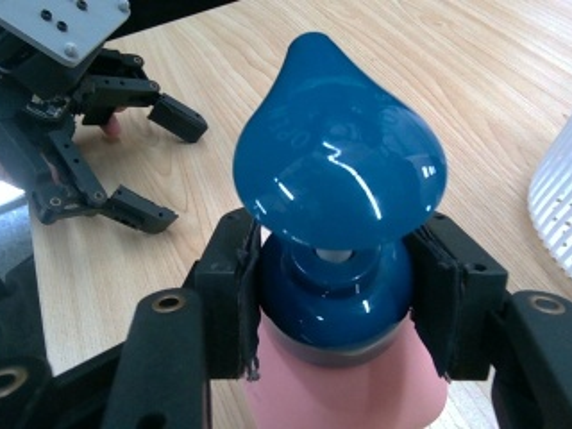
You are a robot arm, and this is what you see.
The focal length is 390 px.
how much further is the spot at pixel (102, 100) than the spot at pixel (326, 274) from the cam
Report lengths in mm. No need to be exact. Answer in a sentence.
The depth of the spot at pixel (102, 100) minus the depth of the spot at pixel (326, 274) comes out to 190mm.
Estimate the camera's range to the spot at pixel (111, 344). Report lengths in mm. No need to be exact. Answer in a sentence.
The camera is separated from the spot at pixel (111, 344) by 218mm.
How long would a straight line from the spot at pixel (521, 338) to the spot at pixel (242, 47) be, in mm? No need to be exact. Answer in a sentence.
A string stretched from the spot at pixel (521, 338) to the spot at pixel (242, 47) would measure 382mm.
